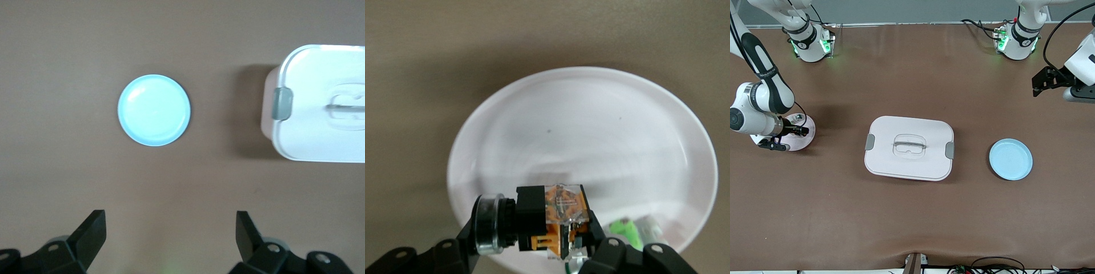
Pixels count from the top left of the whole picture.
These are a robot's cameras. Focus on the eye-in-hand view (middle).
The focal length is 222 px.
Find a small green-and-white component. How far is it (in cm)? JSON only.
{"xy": [632, 230], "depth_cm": 17.3}
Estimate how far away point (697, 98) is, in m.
0.142
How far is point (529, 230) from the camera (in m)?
0.119
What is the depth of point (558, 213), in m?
0.122
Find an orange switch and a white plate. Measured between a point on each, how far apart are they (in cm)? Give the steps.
Orange switch: at (548, 220), depth ≈ 11.7 cm
White plate: at (592, 148), depth ≈ 16.0 cm
Difference across the image ≈ 4.8 cm
Depth difference = 16.0 - 11.7 = 4.3 cm
Straight-line distance = √(difference across the image² + depth difference²) = √(4.8² + 4.3²) = 6.4 cm
